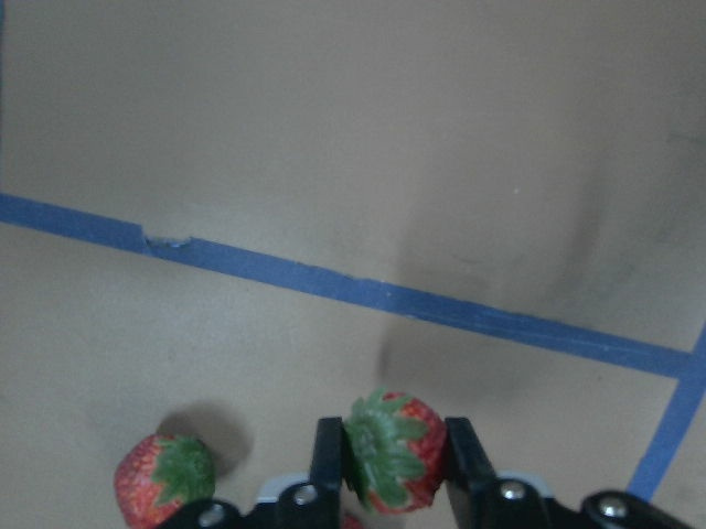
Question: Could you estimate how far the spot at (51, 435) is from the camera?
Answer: 192 millimetres

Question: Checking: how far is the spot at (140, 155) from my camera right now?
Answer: 161 millimetres

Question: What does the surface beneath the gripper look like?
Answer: It is a plain grey-beige surface marked with strips of blue tape.

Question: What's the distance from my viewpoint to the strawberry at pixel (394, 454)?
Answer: 129 millimetres

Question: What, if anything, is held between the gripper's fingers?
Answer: The gripper is holding a red strawberry with green leaves.

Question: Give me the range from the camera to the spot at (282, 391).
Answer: 181 millimetres

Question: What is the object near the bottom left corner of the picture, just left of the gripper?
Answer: A red strawberry

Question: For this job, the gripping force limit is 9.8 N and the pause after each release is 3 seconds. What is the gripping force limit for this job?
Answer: The gripping force limit is 9.8 N.

